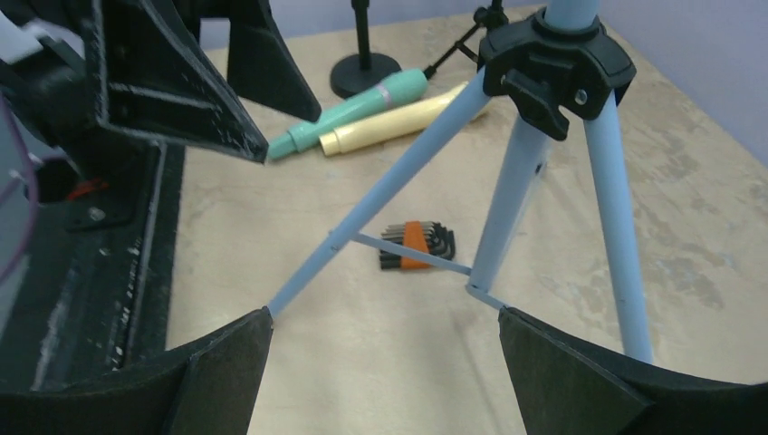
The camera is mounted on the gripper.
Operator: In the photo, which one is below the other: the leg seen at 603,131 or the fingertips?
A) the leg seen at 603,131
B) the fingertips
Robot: B
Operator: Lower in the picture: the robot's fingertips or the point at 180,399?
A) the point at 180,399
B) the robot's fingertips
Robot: A
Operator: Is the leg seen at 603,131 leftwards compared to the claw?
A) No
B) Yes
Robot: A
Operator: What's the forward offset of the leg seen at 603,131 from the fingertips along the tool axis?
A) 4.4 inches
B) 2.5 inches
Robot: B
